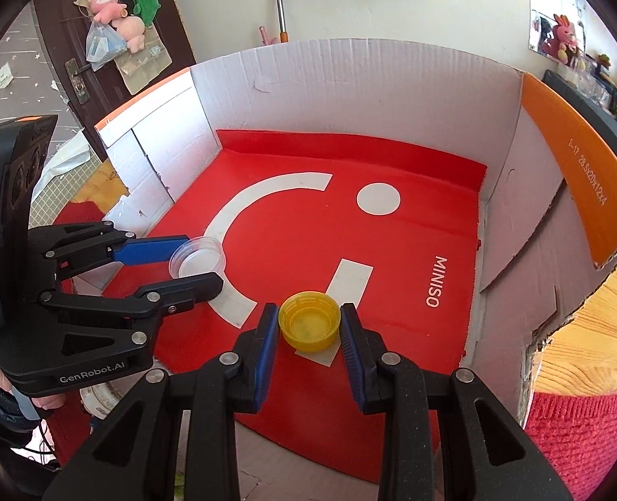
Depth of the spot at column 463, row 232 minus depth of the spot at column 386, row 372, in m? Number only. Answer: 0.074
Distance of the spot at column 182, row 142 from the lens, in m? Number only. Answer: 0.204
What is the direct line distance between the spot at column 316, row 242 and the spot at column 203, row 280, in m? Number only. Answer: 0.074
How far is the spot at column 188, row 210 located from the spot at column 386, row 372, in m? Number only. Answer: 0.203
how far away is the spot at column 200, row 283 from the camera in this shot
(in m) Number only. Answer: 0.128
